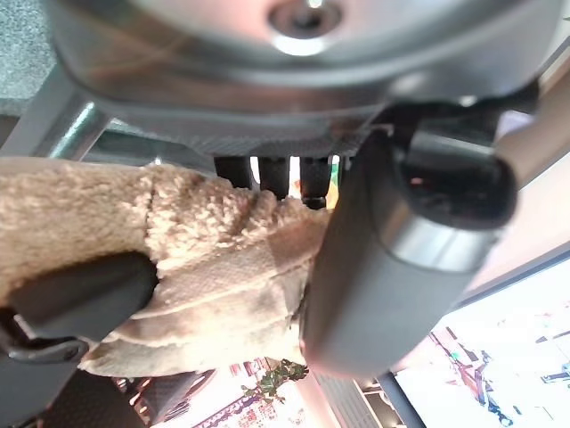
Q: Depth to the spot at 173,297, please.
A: 9.8 cm
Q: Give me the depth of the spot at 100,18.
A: 5.0 cm
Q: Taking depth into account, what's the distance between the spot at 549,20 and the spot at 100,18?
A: 8.5 cm
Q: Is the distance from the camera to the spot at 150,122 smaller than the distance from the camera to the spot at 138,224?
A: yes
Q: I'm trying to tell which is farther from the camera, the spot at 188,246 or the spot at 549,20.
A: the spot at 188,246
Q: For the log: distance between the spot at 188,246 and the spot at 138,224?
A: 1.7 cm
